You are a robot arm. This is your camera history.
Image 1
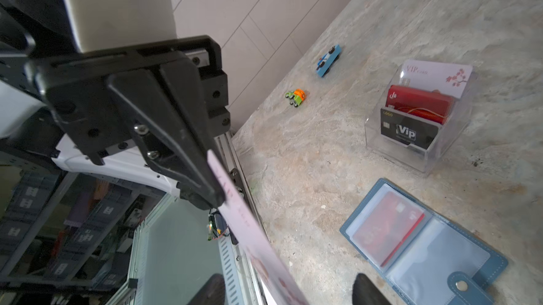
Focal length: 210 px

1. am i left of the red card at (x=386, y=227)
Yes.
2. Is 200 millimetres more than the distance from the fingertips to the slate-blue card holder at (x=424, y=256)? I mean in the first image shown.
No.
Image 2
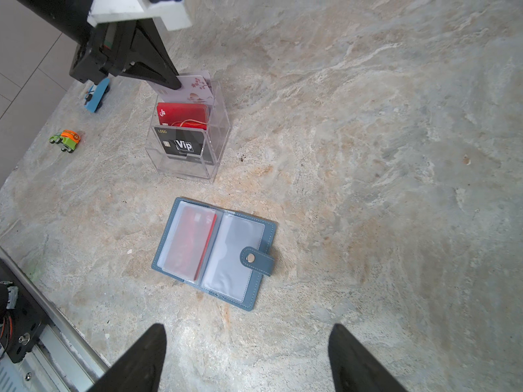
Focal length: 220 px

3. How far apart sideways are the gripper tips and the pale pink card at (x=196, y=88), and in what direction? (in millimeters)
61 millimetres left.
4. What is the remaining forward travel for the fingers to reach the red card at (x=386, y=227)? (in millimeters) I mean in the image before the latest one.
159 millimetres.
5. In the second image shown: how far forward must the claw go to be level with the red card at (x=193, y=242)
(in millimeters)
187 millimetres.
